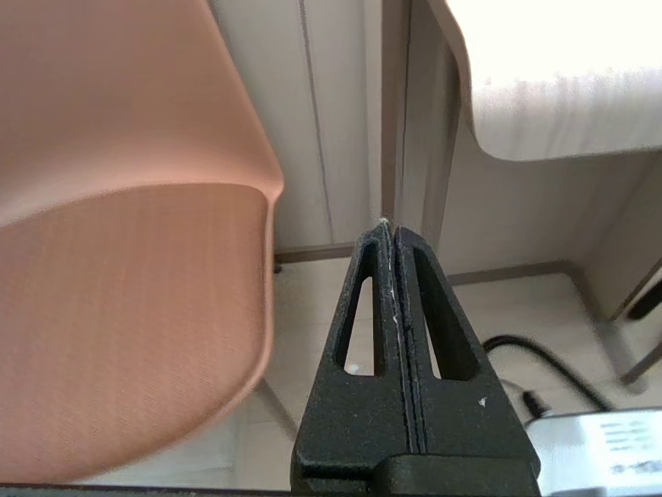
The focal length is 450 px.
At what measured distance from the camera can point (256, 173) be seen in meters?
0.716

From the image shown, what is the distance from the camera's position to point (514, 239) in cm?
96.1

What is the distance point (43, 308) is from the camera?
1.781 ft

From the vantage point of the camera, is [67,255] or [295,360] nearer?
[67,255]

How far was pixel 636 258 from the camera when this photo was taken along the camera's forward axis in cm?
83.1

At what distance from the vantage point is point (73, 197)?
2.195ft

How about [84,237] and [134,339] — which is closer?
[134,339]

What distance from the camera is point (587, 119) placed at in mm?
282

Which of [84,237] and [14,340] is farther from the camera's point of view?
[84,237]

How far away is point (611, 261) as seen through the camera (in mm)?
919

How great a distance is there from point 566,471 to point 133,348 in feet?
1.845

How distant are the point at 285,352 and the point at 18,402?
0.605 meters

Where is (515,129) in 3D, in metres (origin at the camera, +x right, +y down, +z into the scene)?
(0.119, -0.077, 0.285)

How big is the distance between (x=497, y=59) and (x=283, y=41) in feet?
1.684

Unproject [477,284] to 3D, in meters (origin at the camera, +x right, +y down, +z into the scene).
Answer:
(0.358, 0.087, 1.080)

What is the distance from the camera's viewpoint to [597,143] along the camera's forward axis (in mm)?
298

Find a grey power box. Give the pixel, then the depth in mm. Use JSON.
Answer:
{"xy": [640, 449], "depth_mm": 573}

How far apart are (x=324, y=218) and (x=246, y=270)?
54.4cm
